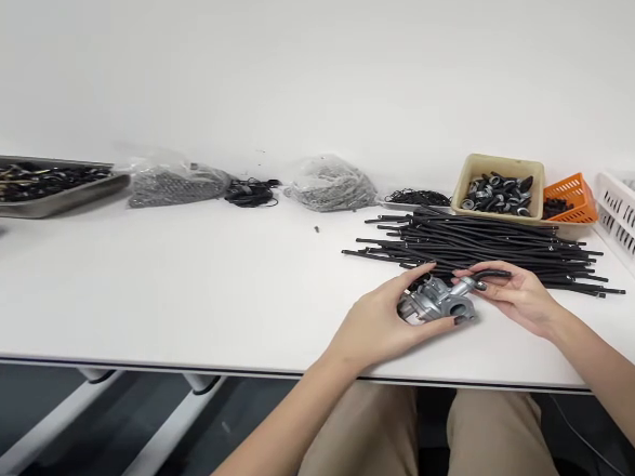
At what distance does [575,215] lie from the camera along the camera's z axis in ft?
1.452

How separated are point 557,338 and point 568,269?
0.559ft

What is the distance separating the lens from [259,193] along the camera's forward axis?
2.465 feet

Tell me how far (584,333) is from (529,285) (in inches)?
3.34

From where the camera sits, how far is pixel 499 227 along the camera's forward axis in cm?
48.6

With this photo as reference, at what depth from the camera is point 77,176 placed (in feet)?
2.791

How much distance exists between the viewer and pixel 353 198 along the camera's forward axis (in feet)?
2.207

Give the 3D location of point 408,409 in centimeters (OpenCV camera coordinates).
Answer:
(13.8, 34.9, 54.7)

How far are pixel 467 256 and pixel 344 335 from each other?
221 millimetres

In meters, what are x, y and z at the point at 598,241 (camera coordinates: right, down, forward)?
(0.473, 0.017, 0.475)

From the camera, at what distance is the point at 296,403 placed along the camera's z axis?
1.039 ft

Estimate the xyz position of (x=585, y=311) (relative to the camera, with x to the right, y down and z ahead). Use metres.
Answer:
(0.330, 0.134, 0.363)

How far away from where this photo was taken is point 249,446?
311mm

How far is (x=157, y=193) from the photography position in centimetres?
76.2

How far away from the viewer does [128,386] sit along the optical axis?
4.123ft

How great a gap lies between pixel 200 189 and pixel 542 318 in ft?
2.173
